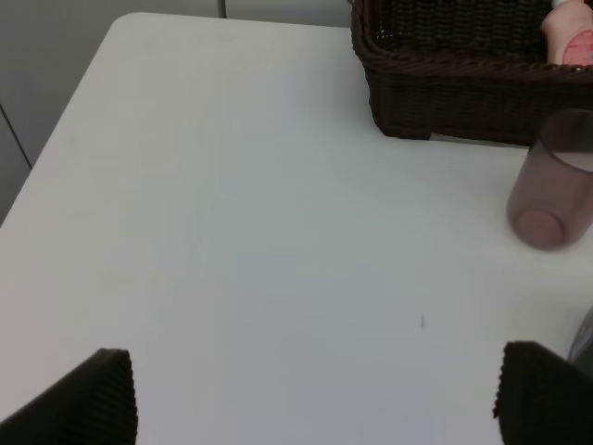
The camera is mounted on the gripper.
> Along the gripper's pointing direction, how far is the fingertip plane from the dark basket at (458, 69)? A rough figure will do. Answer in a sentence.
The dark basket at (458, 69) lies ahead of the gripper tips, along the gripper axis, by 14 in.
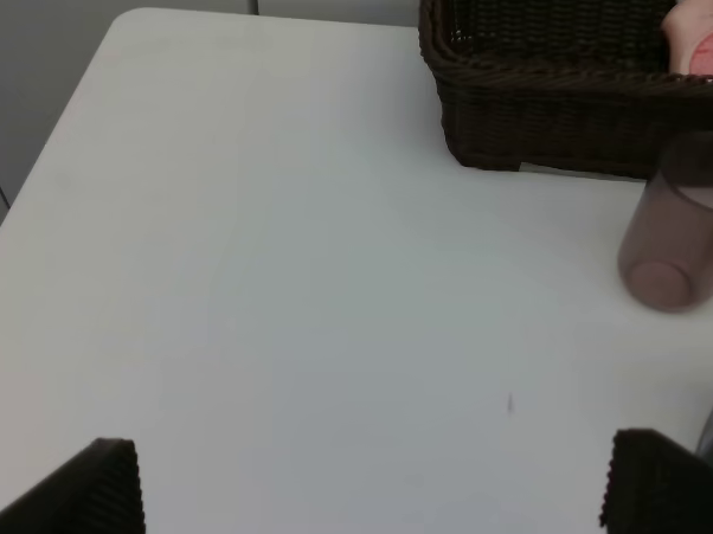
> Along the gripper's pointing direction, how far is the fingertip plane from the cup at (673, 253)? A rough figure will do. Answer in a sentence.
The cup at (673, 253) lies ahead of the gripper tips, along the gripper axis, by 11 in.
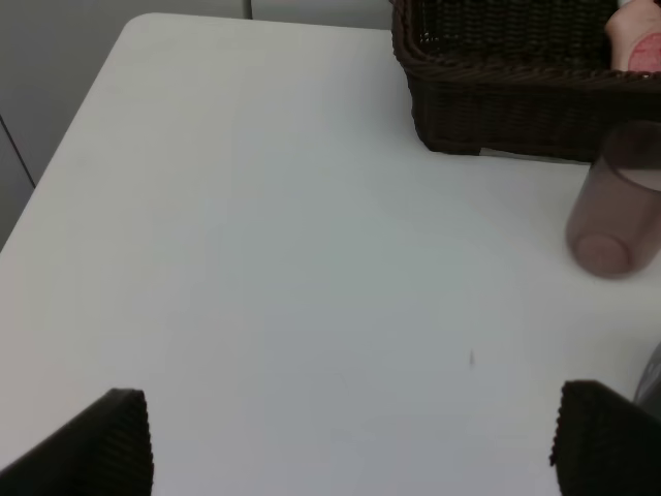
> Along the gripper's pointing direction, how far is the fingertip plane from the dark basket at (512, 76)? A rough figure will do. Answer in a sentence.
The dark basket at (512, 76) lies ahead of the gripper tips, along the gripper axis, by 14 in.
